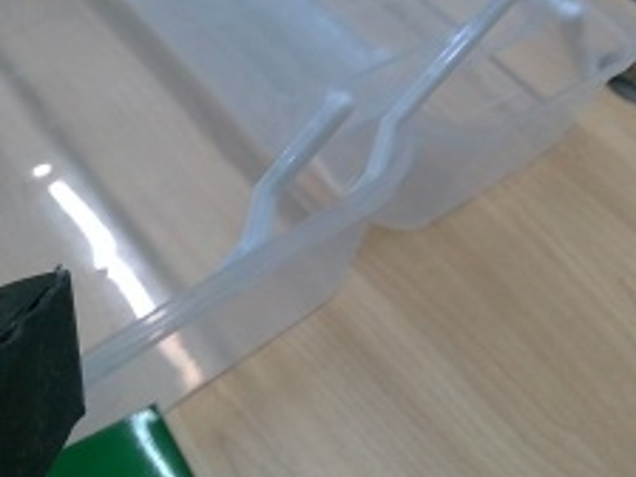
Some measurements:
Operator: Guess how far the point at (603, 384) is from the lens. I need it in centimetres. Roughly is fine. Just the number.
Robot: 31
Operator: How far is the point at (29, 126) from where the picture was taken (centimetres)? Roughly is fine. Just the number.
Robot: 33
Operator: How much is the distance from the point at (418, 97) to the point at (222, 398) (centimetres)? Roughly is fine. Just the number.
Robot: 15
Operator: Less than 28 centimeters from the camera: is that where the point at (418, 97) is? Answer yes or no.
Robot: yes
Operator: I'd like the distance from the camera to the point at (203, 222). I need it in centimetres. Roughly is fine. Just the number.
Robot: 32
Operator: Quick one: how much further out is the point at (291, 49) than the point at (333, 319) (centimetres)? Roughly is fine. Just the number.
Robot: 10
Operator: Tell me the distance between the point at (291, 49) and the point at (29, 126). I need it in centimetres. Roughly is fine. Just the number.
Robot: 17
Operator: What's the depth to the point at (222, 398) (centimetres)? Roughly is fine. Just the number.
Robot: 27
